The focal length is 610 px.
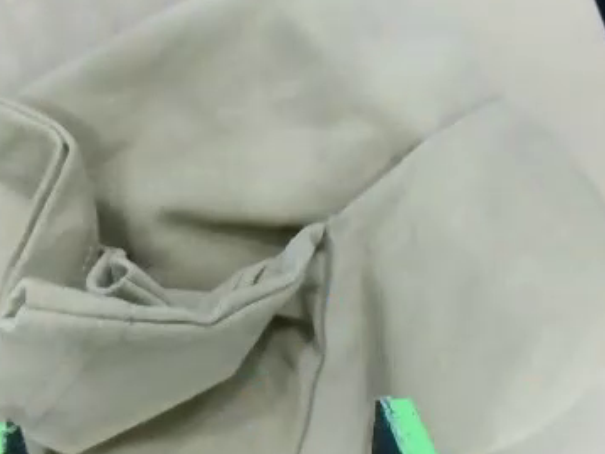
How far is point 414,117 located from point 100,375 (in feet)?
0.343

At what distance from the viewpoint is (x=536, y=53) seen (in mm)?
251

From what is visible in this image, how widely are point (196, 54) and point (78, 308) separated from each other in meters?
0.086

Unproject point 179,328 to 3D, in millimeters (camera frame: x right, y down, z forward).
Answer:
(-26, 21, 126)

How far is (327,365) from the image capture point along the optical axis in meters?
0.159

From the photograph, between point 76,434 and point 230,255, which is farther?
point 230,255

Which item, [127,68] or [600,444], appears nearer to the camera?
[127,68]

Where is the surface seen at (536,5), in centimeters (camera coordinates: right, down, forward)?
(10.3, -10.0, 24.9)

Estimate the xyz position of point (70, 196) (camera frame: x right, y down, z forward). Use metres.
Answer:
(-0.057, -0.008, 0.143)

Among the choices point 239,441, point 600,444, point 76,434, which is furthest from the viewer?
point 600,444

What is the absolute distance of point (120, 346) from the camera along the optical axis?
12.4cm

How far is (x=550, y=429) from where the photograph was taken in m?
0.269

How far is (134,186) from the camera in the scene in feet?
0.553

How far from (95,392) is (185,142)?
7.6 cm

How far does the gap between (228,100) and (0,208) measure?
7.0 centimetres

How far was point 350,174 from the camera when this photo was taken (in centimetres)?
17.0

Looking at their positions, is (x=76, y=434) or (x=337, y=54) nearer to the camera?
(x=76, y=434)

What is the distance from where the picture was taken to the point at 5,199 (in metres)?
0.146

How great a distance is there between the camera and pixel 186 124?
0.173m

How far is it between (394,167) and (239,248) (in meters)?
0.050

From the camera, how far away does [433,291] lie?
15.6 cm

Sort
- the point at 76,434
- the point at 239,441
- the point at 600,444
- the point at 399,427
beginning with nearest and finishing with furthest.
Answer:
the point at 399,427
the point at 76,434
the point at 239,441
the point at 600,444

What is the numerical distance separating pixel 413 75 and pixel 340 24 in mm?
26
